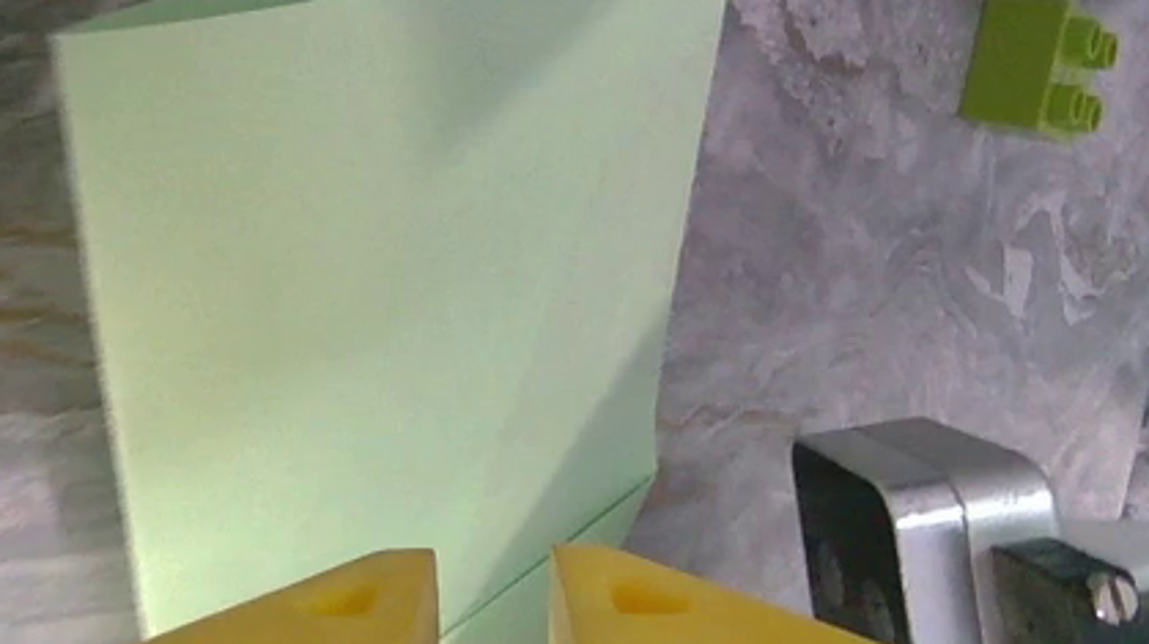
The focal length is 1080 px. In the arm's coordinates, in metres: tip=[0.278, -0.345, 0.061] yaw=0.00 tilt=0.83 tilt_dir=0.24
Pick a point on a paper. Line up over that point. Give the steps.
Paper: at (382, 184)
Spot straight below the gripper: (218, 447)
Gap right in the picture ~ 0.021 m
Gap up in the picture ~ 0.027 m
Picture right, in the arm's axes = (cos(yaw), sin(yaw)) = (cos(0.00), sin(0.00)) = (1.000, 0.000)
Picture up, in the arm's axes = (-sin(yaw), cos(yaw)) = (0.000, 1.000)
Move = gap right * picture right + gap up * picture up = 0.021 * (1.000, 0.000) + 0.027 * (0.000, 1.000) = (0.021, 0.027) m
Target = tip + move = (0.278, -0.345) + (0.021, 0.027) = (0.299, -0.318) m
Length of the move = sqrt(0.021**2 + 0.027**2) = 0.034 m
Lined up already (within 0.02 m)? 0.034 >= 0.02, so no
